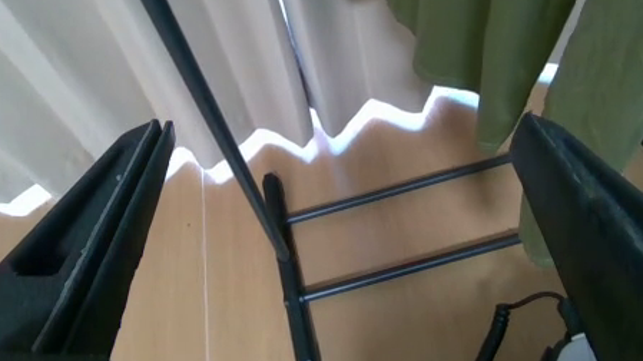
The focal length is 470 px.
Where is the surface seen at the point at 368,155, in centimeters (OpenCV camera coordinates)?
(9.9, -5.8, 101.4)

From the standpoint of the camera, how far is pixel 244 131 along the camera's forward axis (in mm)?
1040

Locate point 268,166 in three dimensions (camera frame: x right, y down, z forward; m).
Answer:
(-0.122, -0.034, 1.047)

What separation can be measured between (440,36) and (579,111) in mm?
177

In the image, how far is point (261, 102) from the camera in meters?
0.97

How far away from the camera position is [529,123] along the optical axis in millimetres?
161

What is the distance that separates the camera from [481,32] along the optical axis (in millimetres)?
484

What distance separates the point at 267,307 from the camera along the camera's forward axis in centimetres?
88.9

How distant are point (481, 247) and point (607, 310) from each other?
2.562 ft

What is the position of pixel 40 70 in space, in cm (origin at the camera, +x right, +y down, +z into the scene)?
(-48.6, -19.0, 77.2)

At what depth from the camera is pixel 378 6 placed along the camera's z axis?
802mm

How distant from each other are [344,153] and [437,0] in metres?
0.57

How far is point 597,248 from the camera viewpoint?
0.397 feet

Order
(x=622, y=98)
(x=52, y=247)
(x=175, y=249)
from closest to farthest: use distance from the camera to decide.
(x=52, y=247), (x=622, y=98), (x=175, y=249)

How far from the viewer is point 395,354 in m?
0.81

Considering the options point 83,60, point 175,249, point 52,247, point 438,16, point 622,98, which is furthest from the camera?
point 175,249

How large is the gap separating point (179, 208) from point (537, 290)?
0.73 metres

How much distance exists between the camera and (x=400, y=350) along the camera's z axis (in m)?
0.81

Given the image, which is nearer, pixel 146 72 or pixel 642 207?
pixel 642 207

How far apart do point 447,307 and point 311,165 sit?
1.331 feet

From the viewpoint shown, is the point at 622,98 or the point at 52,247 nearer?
the point at 52,247
